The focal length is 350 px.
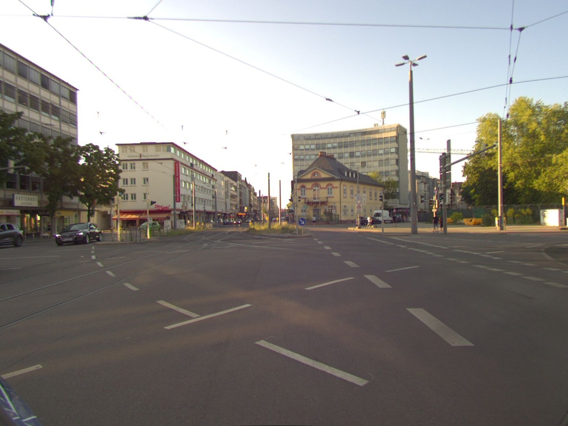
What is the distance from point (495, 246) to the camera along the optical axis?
15672mm

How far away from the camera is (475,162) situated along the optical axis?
239ft

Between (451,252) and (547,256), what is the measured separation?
288 cm

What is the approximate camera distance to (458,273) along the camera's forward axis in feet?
27.2

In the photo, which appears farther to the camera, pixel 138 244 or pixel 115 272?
pixel 138 244

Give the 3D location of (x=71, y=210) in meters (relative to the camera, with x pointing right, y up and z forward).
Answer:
(-28.77, 0.35, 47.78)

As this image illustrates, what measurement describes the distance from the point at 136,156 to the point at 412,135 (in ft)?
176

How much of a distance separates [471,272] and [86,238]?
2330cm

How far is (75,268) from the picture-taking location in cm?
1160

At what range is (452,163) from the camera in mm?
26042

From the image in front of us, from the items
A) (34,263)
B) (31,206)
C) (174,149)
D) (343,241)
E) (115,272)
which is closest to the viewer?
(115,272)

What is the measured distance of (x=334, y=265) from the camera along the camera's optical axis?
33.7 ft

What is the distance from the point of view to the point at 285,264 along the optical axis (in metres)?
10.9

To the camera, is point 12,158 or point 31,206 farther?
point 31,206

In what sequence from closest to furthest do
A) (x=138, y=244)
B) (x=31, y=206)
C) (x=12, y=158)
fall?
(x=138, y=244), (x=12, y=158), (x=31, y=206)

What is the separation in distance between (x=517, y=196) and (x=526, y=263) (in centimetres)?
6945

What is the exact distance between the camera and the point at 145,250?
18.5 metres

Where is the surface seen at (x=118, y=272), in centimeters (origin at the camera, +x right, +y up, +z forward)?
(-480, -168, 1022)

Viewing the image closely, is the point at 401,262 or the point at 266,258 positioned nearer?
the point at 401,262

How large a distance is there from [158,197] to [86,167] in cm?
2793

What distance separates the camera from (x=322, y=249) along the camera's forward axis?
51.9 feet

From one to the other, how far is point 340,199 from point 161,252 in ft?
191

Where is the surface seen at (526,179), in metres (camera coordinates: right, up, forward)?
(44.21, 5.90, 64.89)
